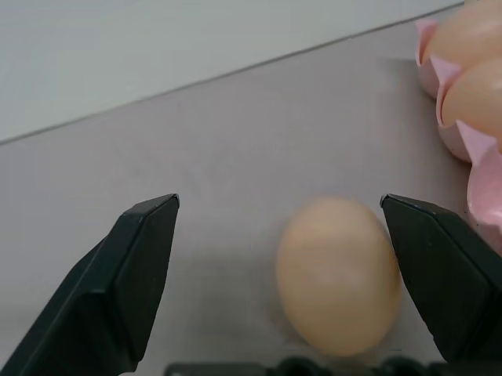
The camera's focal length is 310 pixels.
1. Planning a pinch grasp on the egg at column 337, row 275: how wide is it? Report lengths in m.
Approx. 0.035 m.
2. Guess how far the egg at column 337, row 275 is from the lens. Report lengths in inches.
Approx. 3.2 in.
